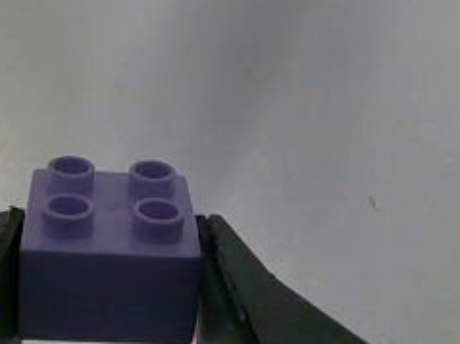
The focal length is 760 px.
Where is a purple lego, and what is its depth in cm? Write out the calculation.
Location: (112, 264)
Edge pixels: (22, 246), (199, 253)
Size in pixels = √((199 − 22)² + (253 − 246)²) = 177 px
Actual size ≈ 2.9 cm
Depth = focal length × actual size ÷ size in pixels = 760 × 2.9 ÷ 177 = 12.5 cm
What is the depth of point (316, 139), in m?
0.299
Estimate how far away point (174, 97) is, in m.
0.293
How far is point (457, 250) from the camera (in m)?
0.306
